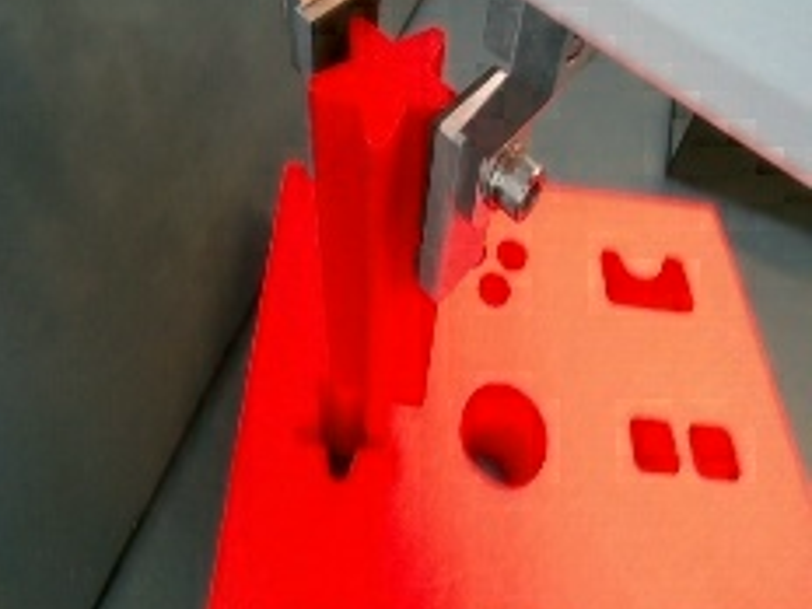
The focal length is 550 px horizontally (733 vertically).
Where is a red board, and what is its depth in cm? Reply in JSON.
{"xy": [596, 498], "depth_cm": 21.3}
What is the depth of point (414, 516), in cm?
20.8
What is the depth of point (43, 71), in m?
0.24
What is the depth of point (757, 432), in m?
0.23
